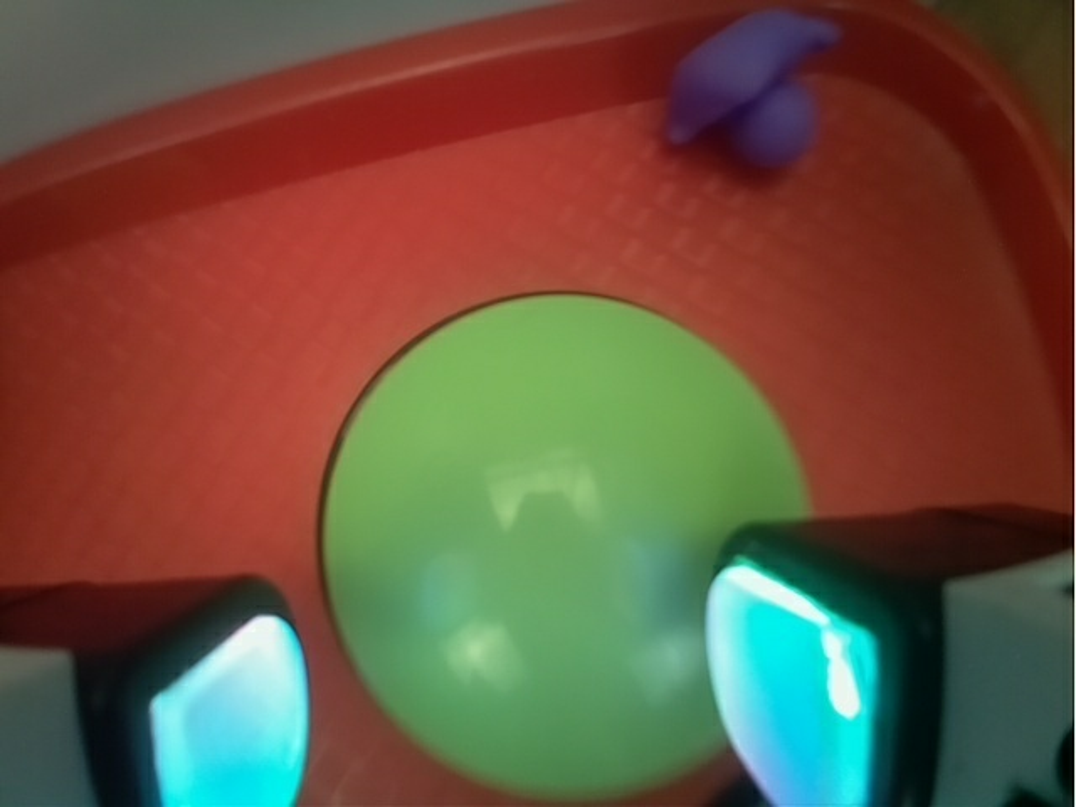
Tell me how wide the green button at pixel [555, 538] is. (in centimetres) About 5.6 centimetres, judging by the image.
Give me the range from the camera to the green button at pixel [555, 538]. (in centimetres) I'd estimate 7.6 centimetres.
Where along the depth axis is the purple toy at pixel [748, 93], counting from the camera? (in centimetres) About 10.2 centimetres from the camera.
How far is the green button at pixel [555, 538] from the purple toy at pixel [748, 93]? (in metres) Looks like 0.091 metres.
